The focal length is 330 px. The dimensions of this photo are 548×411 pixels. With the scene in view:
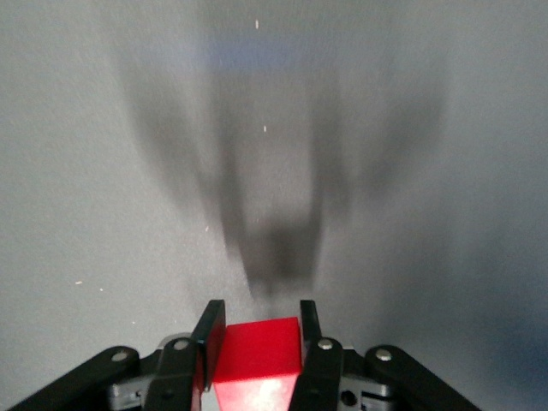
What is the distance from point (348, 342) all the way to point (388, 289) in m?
0.047

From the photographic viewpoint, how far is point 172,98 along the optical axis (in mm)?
147

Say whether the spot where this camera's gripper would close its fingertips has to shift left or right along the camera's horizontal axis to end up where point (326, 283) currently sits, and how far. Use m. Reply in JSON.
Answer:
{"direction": "right", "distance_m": 0.040}

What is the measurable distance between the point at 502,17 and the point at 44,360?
30.7 centimetres

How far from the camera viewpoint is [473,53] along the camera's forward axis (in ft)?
0.481

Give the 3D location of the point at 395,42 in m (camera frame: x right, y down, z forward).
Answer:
(0.052, -0.071, 0.143)

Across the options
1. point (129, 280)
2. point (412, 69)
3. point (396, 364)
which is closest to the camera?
point (396, 364)

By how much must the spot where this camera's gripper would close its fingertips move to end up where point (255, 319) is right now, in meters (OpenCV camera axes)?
(-0.002, 0.009, 0.038)

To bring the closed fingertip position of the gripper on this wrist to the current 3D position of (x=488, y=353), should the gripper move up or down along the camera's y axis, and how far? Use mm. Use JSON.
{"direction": "down", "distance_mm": 41}

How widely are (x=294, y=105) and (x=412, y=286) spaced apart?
0.421 ft

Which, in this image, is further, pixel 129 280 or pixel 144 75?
pixel 129 280

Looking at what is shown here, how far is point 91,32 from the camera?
134 millimetres

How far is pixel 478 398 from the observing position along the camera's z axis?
246mm

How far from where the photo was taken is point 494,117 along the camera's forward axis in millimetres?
159

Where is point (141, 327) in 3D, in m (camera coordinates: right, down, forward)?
(-0.081, 0.073, 0.199)

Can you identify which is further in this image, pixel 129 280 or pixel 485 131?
pixel 129 280

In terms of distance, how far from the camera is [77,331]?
0.198 m

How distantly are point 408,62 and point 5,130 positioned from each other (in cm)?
18.4

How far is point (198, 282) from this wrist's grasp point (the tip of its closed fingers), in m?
0.045

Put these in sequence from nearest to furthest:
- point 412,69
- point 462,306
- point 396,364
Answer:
point 396,364, point 412,69, point 462,306

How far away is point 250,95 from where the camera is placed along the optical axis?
14.8 centimetres

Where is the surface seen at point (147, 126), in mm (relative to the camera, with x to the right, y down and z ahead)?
(-59, -37, 151)

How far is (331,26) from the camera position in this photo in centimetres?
13.9

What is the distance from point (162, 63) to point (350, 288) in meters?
0.154

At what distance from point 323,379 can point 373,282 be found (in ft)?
0.368

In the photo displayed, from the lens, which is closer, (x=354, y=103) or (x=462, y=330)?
(x=354, y=103)

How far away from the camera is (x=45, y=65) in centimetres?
13.8
